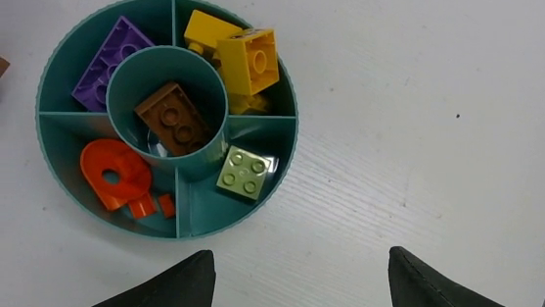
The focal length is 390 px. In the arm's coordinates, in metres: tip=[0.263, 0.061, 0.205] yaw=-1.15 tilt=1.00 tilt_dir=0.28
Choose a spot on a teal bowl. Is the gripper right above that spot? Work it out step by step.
Teal bowl: pixel (207, 209)
Spot straight below the gripper: (262, 254)
Gap right in the picture: about -0.044 m
Gap up in the picture: about 0.035 m
Picture right, in the arm's axes = (cos(yaw), sin(yaw)) = (cos(-1.15), sin(-1.15)) = (0.408, -0.913)
Picture up, in the arm's axes = (-sin(yaw), cos(yaw)) = (0.913, 0.408)
Move = gap right * picture right + gap up * picture up = -0.044 * (0.408, -0.913) + 0.035 * (0.913, 0.408) = (0.014, 0.054) m
Target = tip + move = (0.263, 0.061) + (0.014, 0.054) = (0.277, 0.115) m
Length of the move = sqrt(0.014^2 + 0.054^2) = 0.056 m
Lined up (within 0.02 m)? 0.056 >= 0.02, so no
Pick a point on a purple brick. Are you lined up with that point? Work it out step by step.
Purple brick: pixel (124, 39)
Spot straight below the gripper: (262, 254)
Gap right in the picture: about -0.093 m
Gap up in the picture: about 0.132 m
Picture right, in the arm's axes = (cos(yaw), sin(yaw)) = (cos(-1.15), sin(-1.15)) = (0.408, -0.913)
Picture up, in the arm's axes = (-sin(yaw), cos(yaw)) = (0.913, 0.408)
Move = gap right * picture right + gap up * picture up = -0.093 * (0.408, -0.913) + 0.132 * (0.913, 0.408) = (0.083, 0.139) m
Target = tip + move = (0.263, 0.061) + (0.083, 0.139) = (0.346, 0.200) m
Length of the move = sqrt(0.083^2 + 0.139^2) = 0.162 m
Lined up (within 0.02 m)? 0.162 >= 0.02, so no
